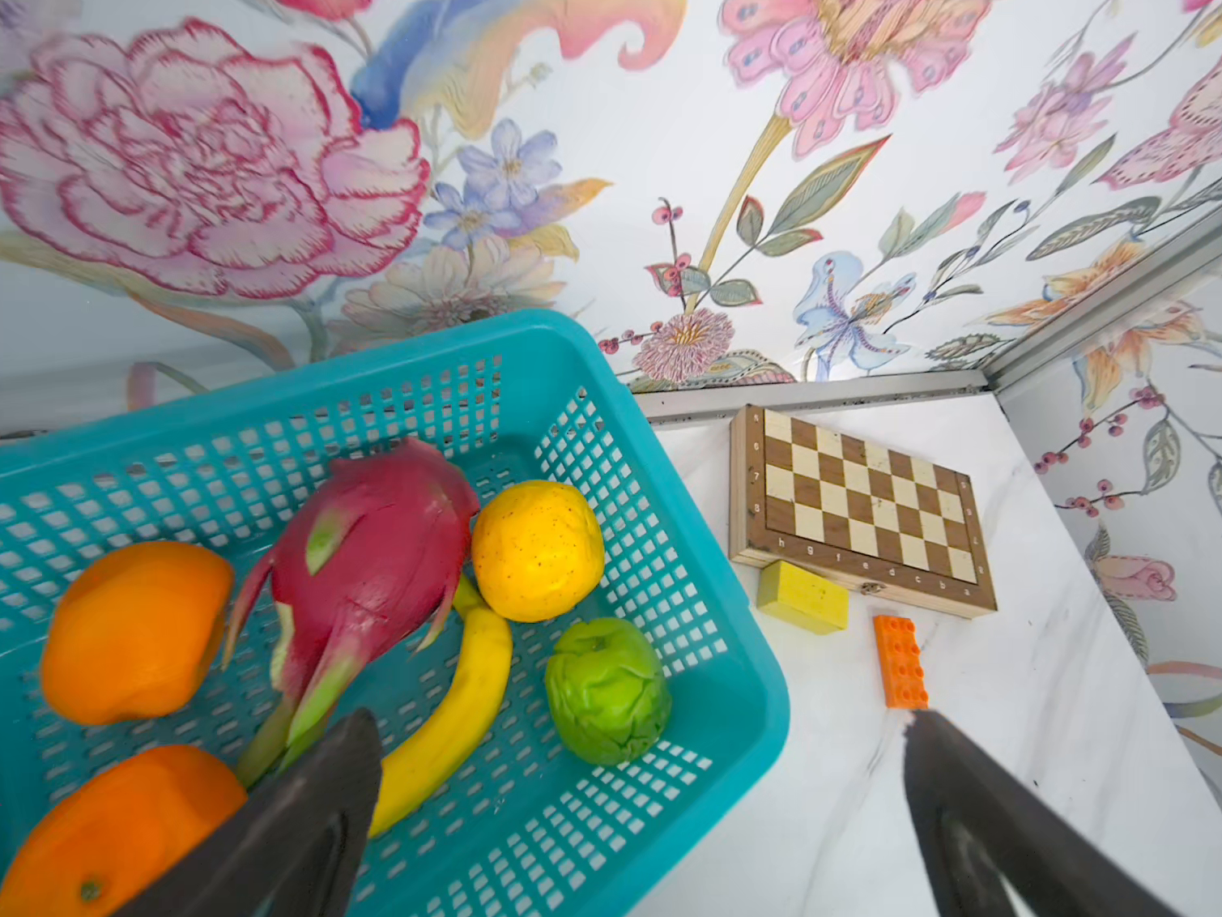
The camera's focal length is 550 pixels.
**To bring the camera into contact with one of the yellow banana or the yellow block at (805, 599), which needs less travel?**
the yellow banana

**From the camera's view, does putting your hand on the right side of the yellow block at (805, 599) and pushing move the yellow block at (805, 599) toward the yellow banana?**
yes

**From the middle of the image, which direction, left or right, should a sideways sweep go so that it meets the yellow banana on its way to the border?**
left

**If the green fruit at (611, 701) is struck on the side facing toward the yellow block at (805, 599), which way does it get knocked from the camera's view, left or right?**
left

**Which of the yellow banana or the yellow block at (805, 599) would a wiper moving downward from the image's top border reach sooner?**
the yellow block

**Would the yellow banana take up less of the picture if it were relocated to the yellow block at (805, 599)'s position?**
yes

